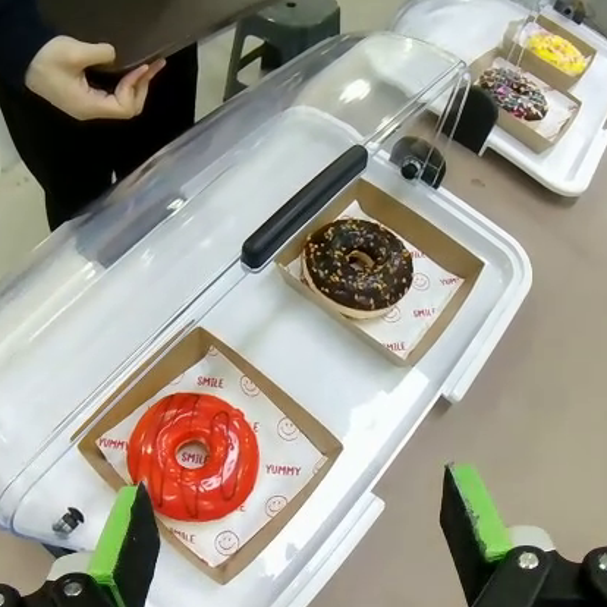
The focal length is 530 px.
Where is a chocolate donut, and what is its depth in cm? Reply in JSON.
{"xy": [355, 261], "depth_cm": 44.9}
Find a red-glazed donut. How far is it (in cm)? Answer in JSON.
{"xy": [205, 493], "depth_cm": 34.3}
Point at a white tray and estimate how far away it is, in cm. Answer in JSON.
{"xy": [472, 34], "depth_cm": 64.9}
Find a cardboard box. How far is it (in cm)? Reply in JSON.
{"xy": [392, 213], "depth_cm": 48.0}
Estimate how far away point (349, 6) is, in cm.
211.5
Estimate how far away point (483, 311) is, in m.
0.448
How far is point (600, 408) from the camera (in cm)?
44.0
